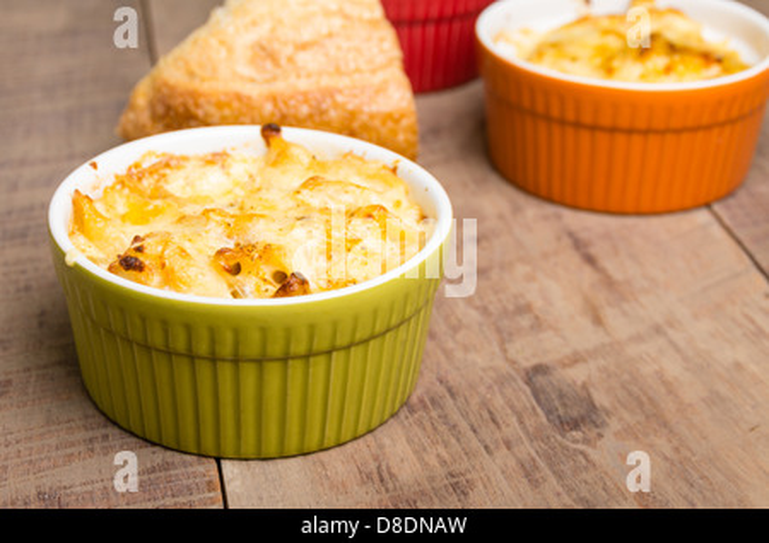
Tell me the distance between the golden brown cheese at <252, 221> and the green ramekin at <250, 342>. Approx. 3.9cm.
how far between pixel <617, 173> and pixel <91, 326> Approx. 19.4cm.
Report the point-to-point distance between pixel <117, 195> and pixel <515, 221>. Approx. 15.0cm.
